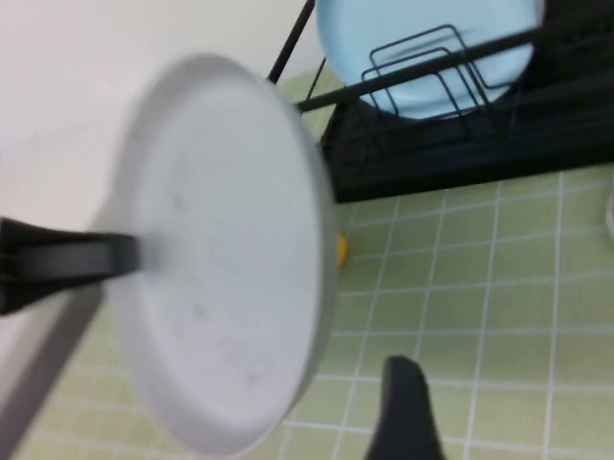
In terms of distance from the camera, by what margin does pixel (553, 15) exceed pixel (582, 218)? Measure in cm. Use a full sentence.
From the camera, pixel (553, 15) is more distant than pixel (582, 218) by 11.4 cm.
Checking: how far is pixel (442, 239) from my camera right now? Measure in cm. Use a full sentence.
The distance from the camera to pixel (442, 239) is 47.9 cm.
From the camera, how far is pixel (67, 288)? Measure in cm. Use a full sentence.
The estimated depth of pixel (67, 288) from the camera is 31.9 cm.
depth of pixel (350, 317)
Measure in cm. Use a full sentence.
From the lens, pixel (350, 317) is about 48.1 cm away.
